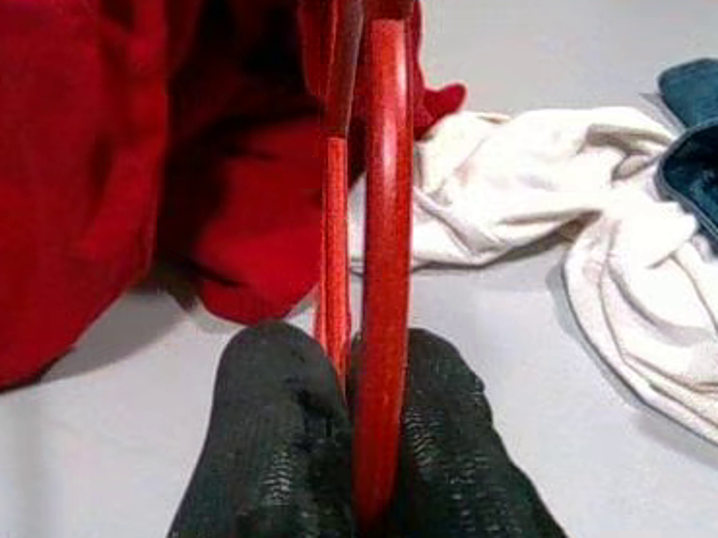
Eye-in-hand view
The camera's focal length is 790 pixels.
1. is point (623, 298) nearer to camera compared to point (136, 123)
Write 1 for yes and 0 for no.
0
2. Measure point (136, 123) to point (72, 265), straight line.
Close to 51 mm.
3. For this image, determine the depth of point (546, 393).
293 mm, roughly.
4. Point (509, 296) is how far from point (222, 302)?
About 119 mm, straight-line.
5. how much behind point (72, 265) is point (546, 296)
Close to 85 mm.
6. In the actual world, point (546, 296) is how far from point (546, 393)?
58 mm
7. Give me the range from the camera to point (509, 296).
337 mm.
